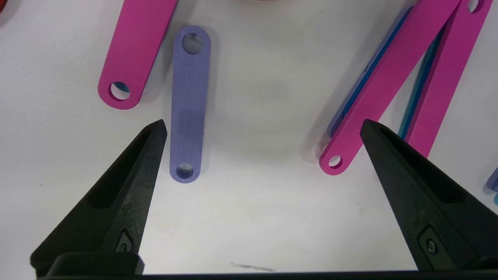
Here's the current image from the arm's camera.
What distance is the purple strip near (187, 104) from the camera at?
13.4 cm.
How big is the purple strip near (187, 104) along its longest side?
8.7 cm.
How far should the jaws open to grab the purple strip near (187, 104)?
1.8 cm.
